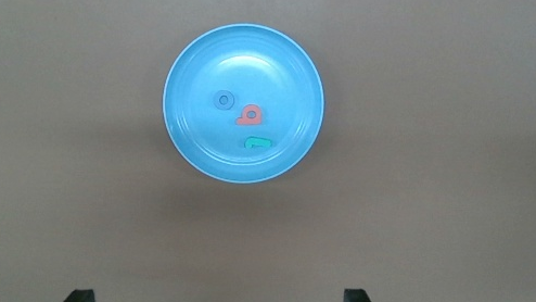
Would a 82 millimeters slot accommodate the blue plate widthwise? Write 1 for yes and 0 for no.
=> 0
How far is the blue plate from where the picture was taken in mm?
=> about 536 millimeters
